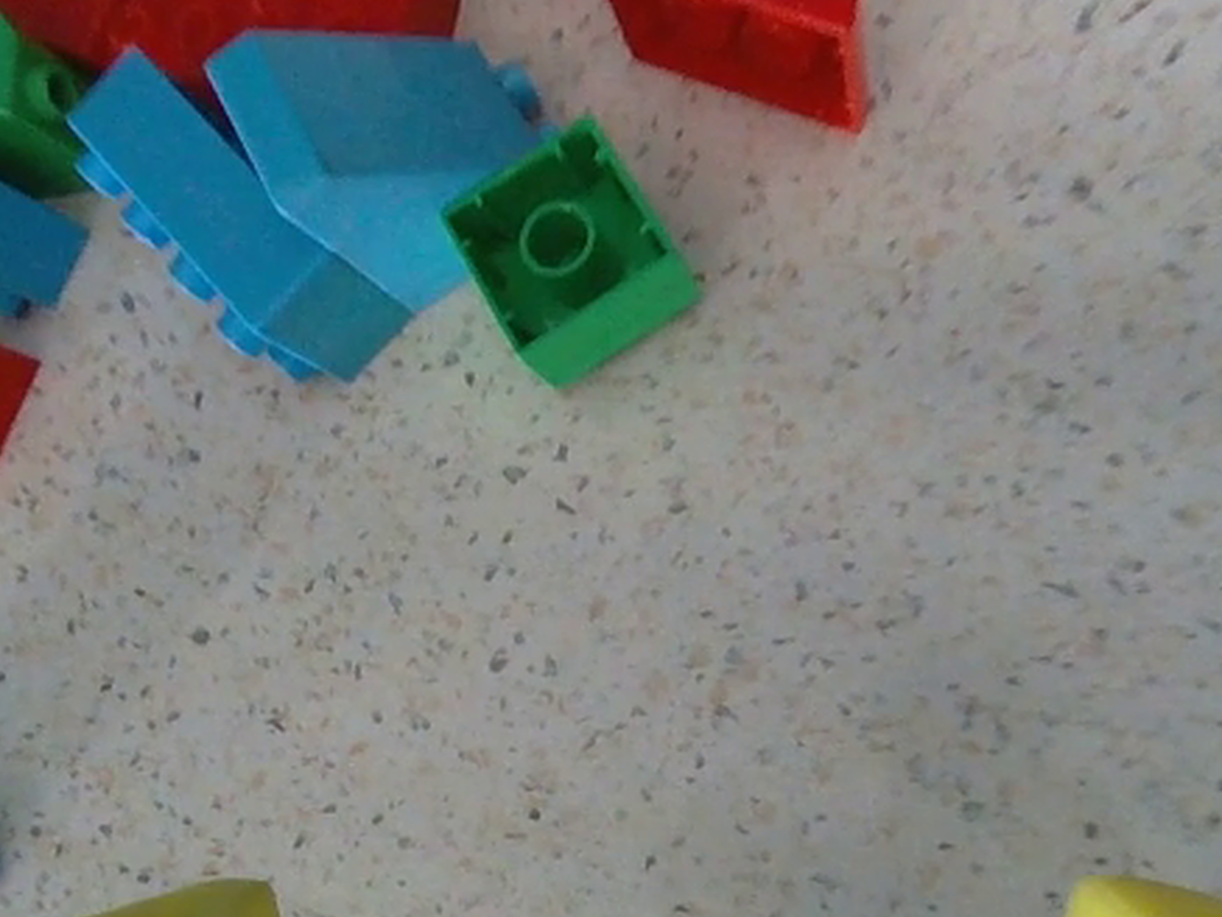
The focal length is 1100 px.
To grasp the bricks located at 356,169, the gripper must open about 4.4 cm.
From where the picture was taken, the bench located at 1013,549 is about 17.9 cm away.
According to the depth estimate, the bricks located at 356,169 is 17.1 cm from the camera.
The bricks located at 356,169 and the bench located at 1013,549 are 12.1 cm apart.
